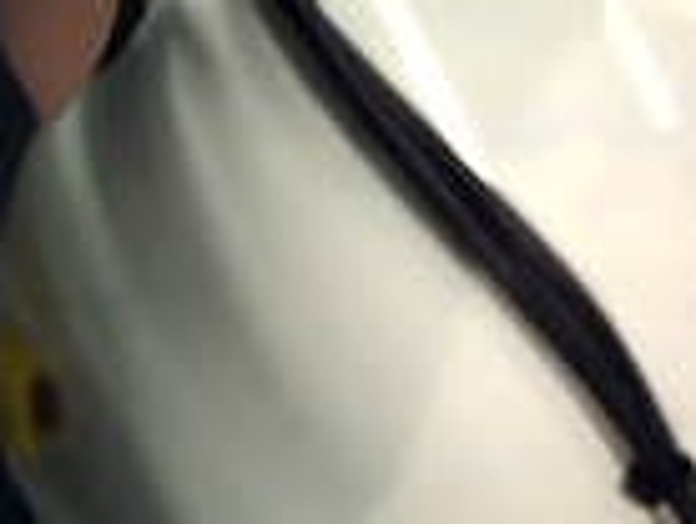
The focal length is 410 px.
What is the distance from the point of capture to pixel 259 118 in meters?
0.083

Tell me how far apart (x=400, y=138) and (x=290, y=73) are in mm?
28

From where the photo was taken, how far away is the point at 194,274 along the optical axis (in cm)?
8.5

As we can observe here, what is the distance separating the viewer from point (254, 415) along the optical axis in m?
0.082

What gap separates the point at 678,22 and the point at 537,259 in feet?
0.279

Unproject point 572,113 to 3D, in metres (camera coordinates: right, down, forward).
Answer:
(0.052, -0.035, 0.083)

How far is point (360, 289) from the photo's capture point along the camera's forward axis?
0.272 ft

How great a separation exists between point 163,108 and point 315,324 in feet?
0.188

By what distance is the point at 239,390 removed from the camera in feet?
0.269

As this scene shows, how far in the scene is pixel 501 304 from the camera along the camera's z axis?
0.082 metres

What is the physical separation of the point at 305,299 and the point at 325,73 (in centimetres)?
4.8

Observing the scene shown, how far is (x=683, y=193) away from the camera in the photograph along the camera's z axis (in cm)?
8.1

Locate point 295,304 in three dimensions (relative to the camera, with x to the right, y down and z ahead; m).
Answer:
(-0.011, 0.008, 0.083)

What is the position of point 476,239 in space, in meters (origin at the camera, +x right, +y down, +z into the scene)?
(0.026, -0.005, 0.083)

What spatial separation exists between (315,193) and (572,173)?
0.059 meters

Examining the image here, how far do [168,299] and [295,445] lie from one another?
38 mm

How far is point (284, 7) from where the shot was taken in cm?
8.6

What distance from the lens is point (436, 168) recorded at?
3.28 inches
